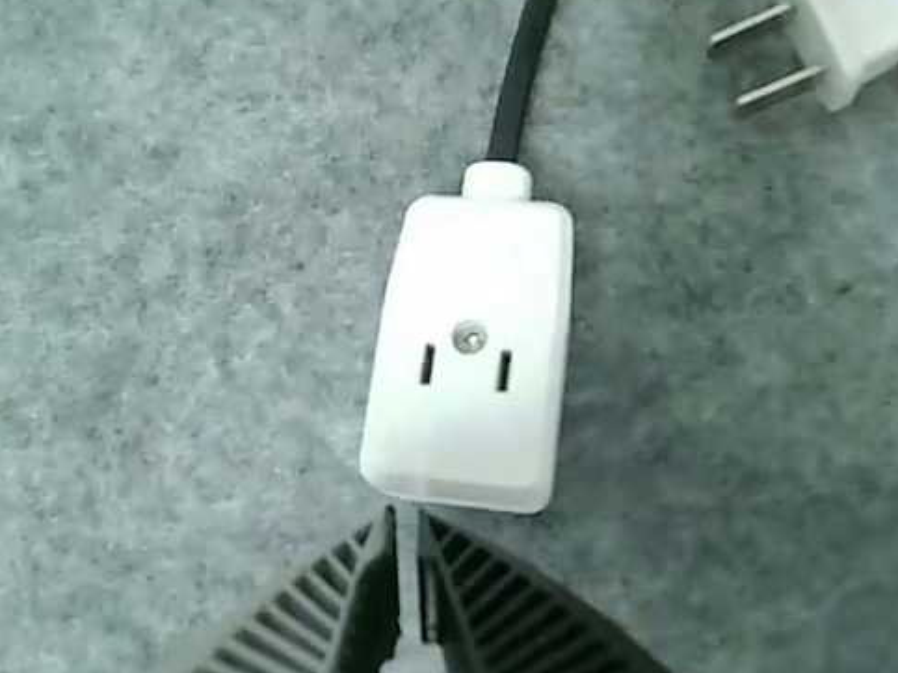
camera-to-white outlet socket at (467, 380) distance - 12.8 cm
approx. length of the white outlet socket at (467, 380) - 5.7 cm
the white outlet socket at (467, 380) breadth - 3.0 cm
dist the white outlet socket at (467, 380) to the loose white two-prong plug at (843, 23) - 8.3 cm
